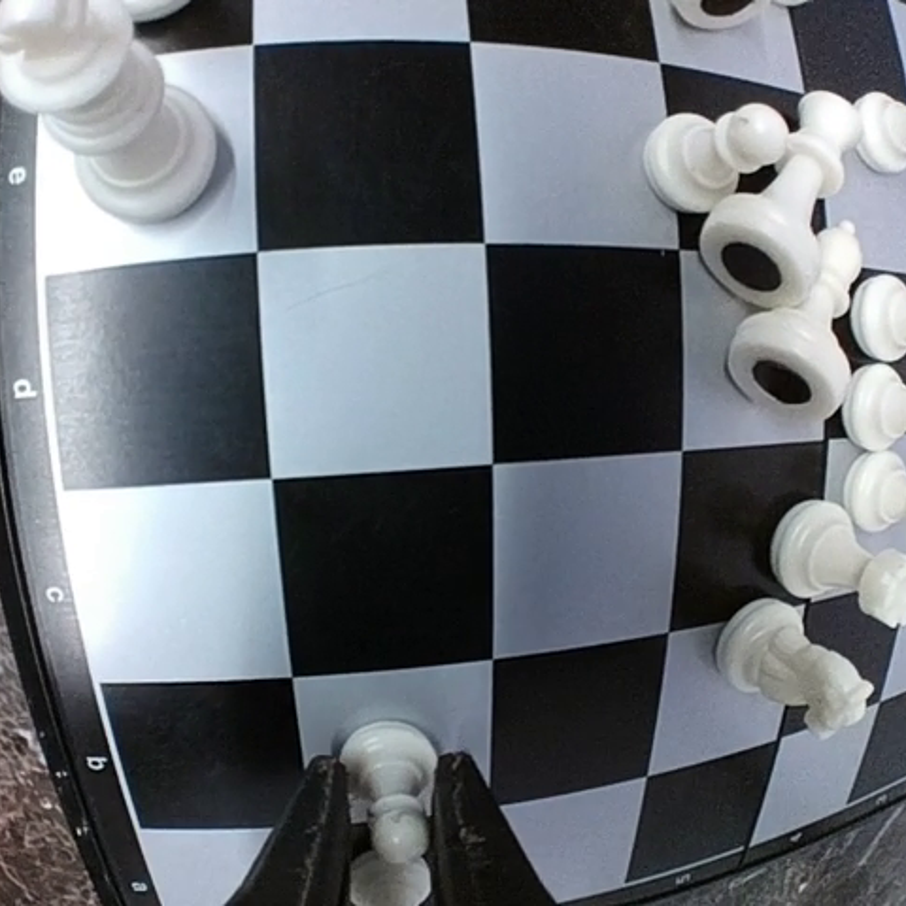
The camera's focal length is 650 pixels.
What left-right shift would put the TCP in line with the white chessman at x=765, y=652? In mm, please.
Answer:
Just about 64 mm to the right.
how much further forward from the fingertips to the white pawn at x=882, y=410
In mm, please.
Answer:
Estimated 24 mm.
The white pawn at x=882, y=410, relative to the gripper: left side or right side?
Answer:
I'm going with right.
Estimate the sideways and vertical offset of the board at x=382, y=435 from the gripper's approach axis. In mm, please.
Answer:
Go 1 mm to the left and 51 mm up.
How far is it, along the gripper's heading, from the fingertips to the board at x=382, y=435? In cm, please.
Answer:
Estimated 2 cm.
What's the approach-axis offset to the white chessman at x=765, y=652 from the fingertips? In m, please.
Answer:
Approx. 0.01 m.
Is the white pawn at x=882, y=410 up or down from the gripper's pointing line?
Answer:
It's up in the gripper's frame.
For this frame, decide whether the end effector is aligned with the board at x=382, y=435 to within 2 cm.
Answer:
No
